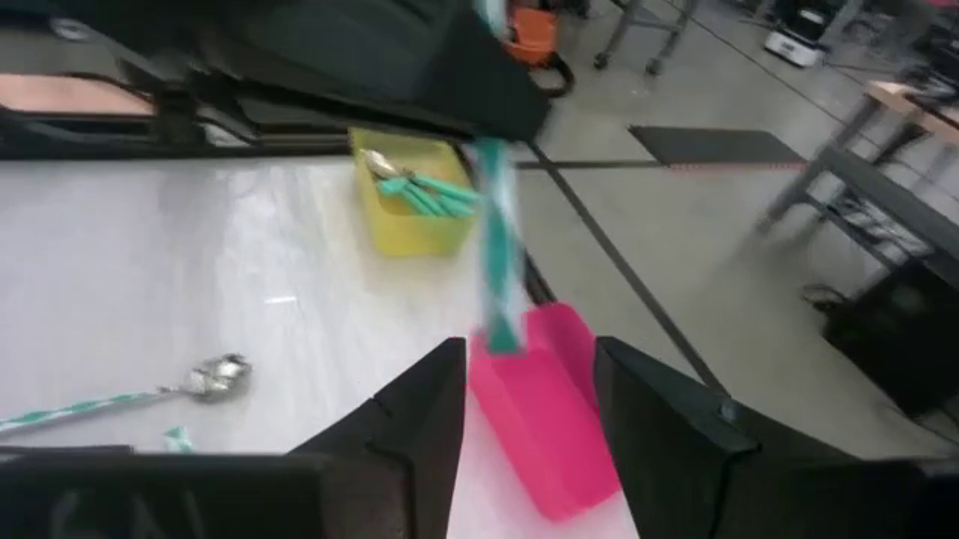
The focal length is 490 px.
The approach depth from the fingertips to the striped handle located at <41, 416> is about 20.5 centimetres.
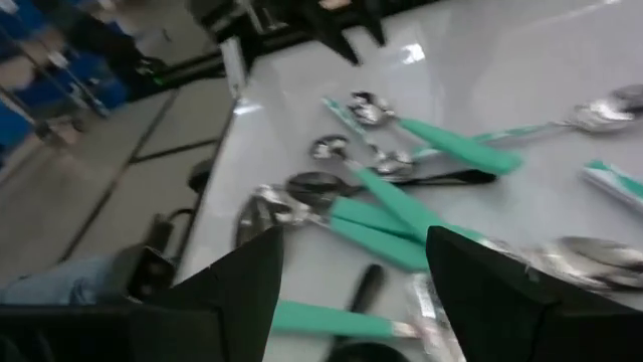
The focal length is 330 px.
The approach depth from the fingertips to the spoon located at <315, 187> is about 16.3 centimetres.
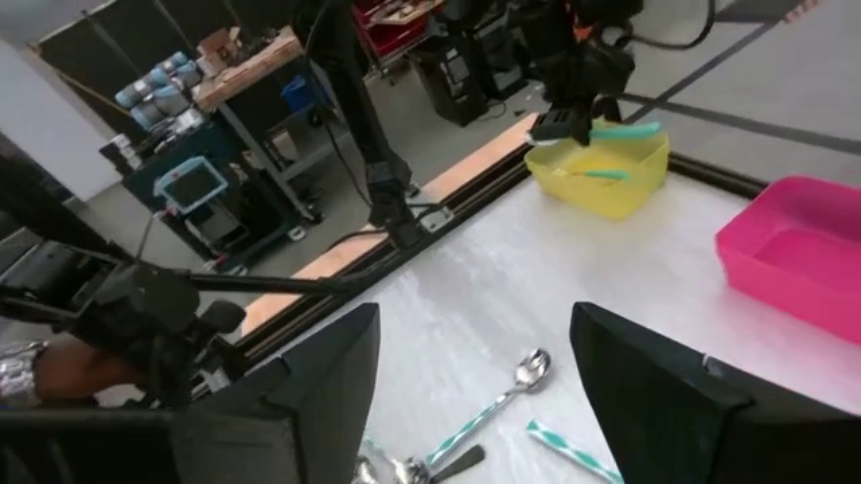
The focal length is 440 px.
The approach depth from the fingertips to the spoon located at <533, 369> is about 30.7 centimetres.
